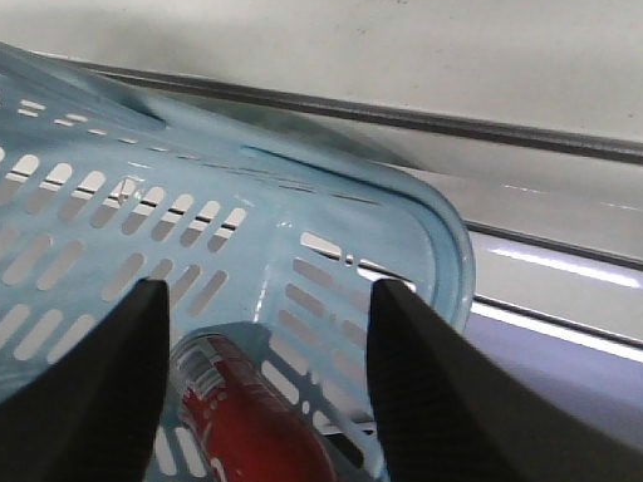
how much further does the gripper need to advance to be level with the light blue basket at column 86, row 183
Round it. 21 centimeters more.
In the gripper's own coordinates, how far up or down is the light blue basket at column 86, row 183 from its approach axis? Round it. You'd move 6 centimeters down.
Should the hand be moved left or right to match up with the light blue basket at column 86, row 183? Left, judging by the image.
